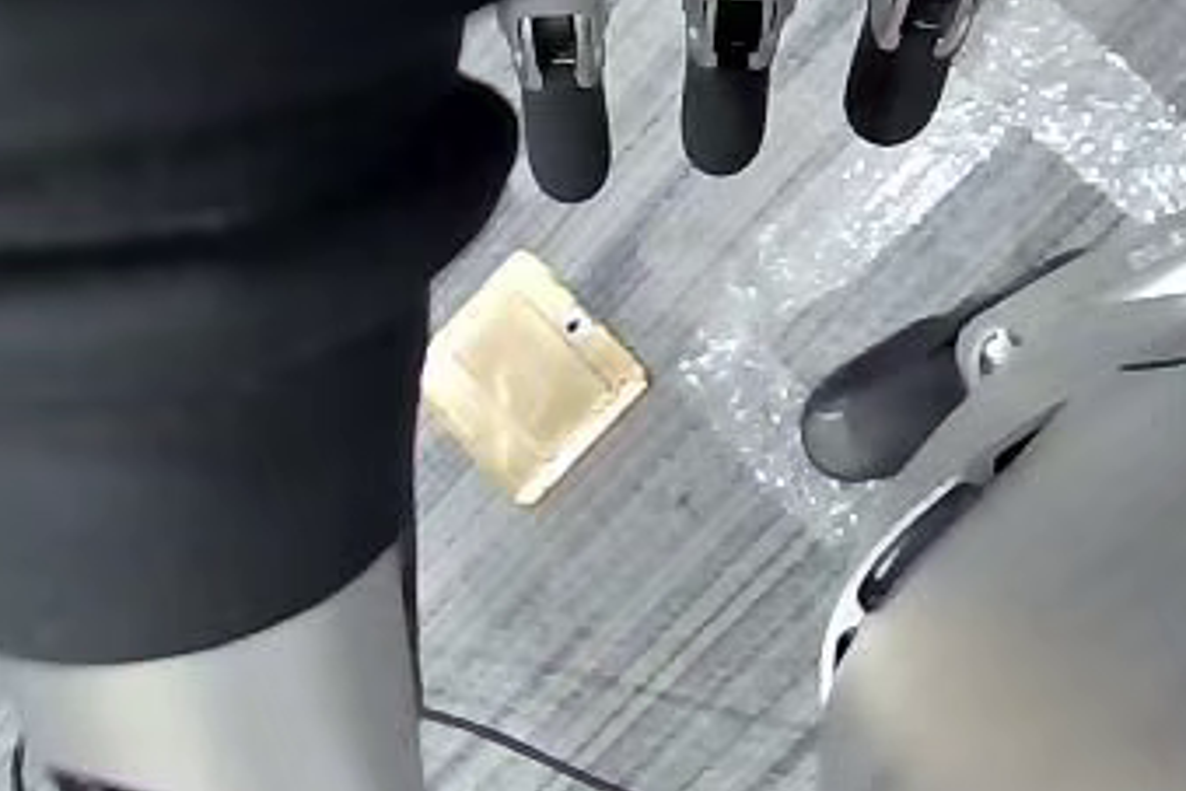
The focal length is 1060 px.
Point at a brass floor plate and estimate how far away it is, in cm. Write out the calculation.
Position in the image: (530, 376)
Edges: (458, 311), (589, 442)
Size in pixels = √((589 - 458)² + (442 - 311)²) = 185 px
True size ≈ 11.3 cm
Depth = focal length × true size / size in pixels = 1060 × 11.3 / 185 = 64.7 cm
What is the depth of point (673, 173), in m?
0.629
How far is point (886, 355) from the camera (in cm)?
59.0
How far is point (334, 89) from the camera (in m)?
0.050
